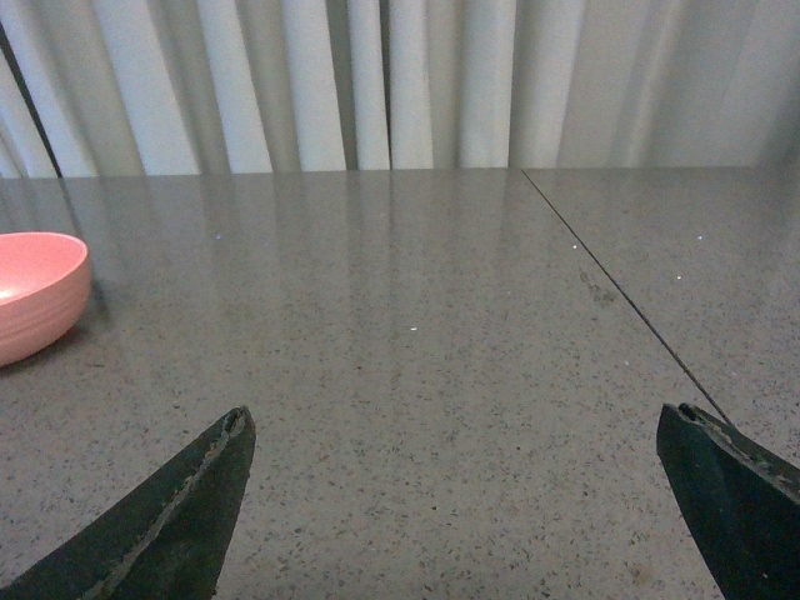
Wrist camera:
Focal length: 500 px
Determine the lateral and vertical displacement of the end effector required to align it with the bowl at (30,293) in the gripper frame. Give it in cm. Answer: left by 22.8 and down by 7.0
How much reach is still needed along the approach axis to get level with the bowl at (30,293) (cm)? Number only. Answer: 17.9
